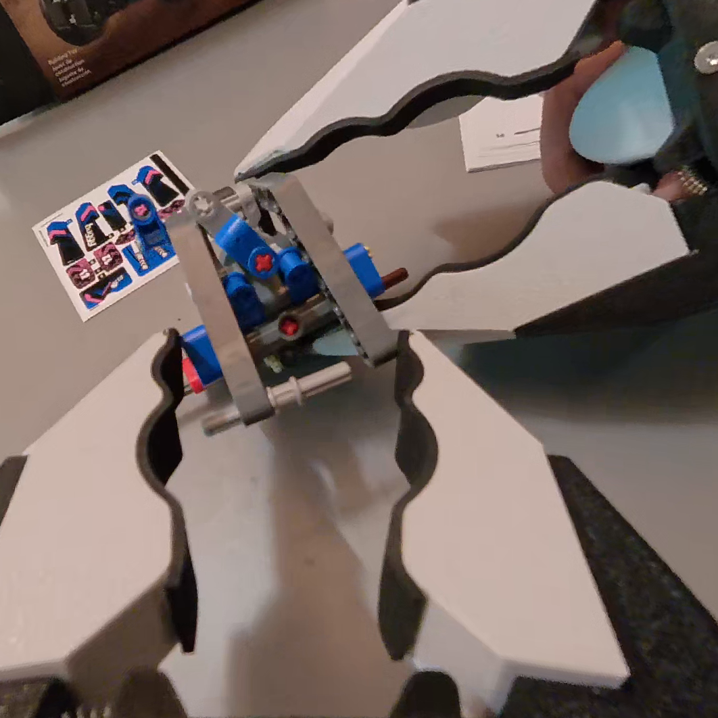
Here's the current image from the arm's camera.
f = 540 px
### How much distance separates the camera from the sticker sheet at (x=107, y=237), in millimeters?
259 mm

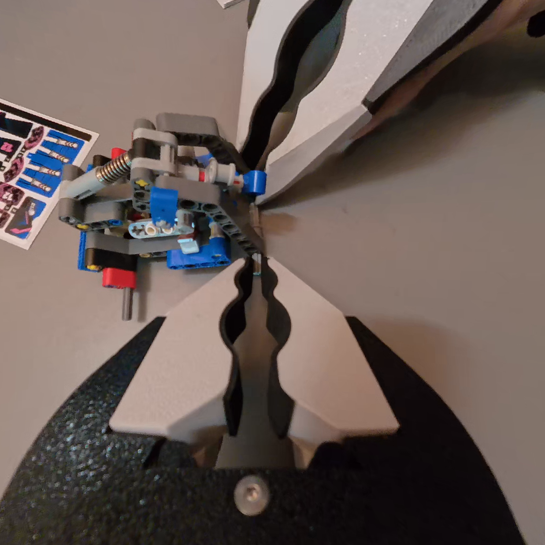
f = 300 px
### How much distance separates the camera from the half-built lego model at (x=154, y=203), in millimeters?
95 mm

